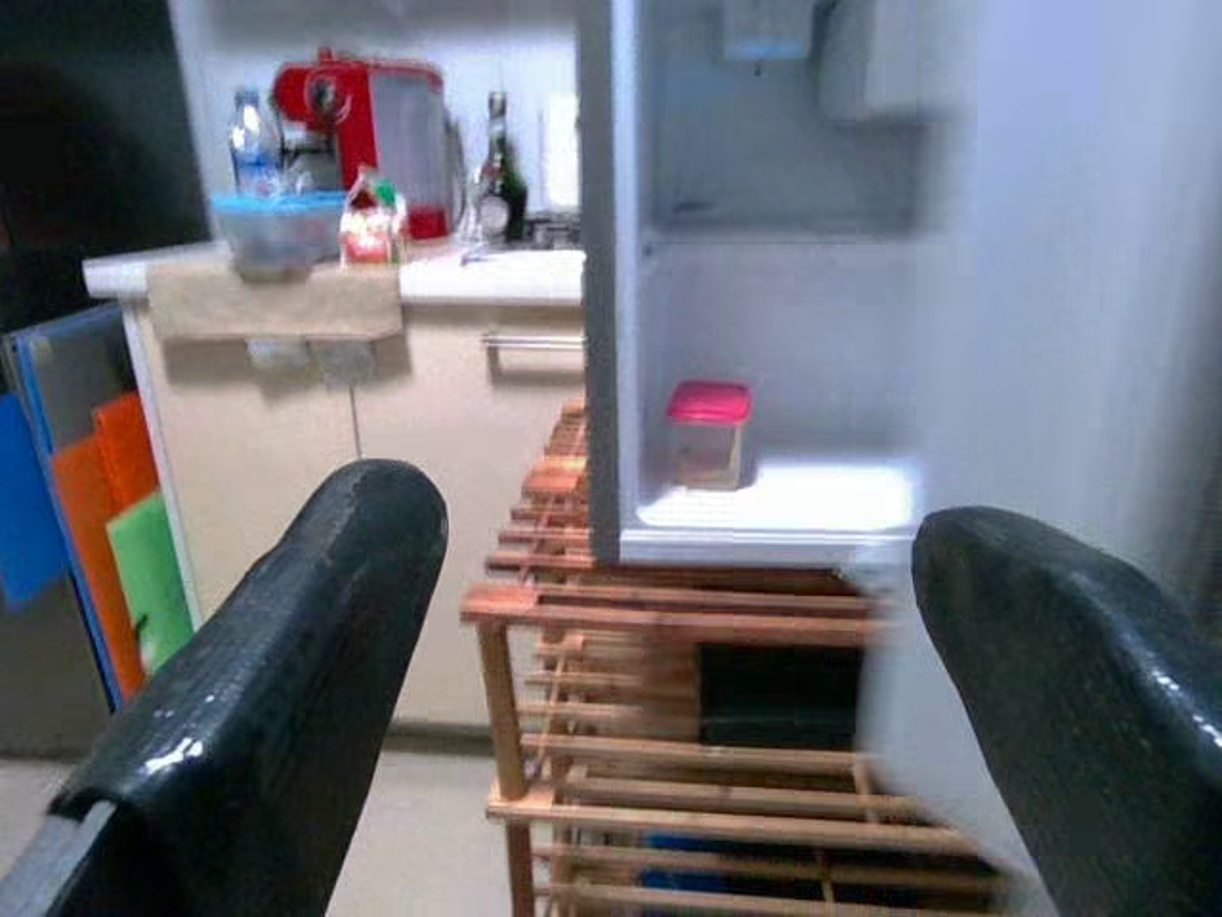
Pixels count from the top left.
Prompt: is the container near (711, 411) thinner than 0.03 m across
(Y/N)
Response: N

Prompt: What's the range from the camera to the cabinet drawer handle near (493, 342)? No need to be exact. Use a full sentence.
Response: Seen from the camera, the cabinet drawer handle near (493, 342) lies at a depth of 0.94 m.

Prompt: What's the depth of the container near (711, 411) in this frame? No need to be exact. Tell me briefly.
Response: The container near (711, 411) sits 0.60 m from the camera.

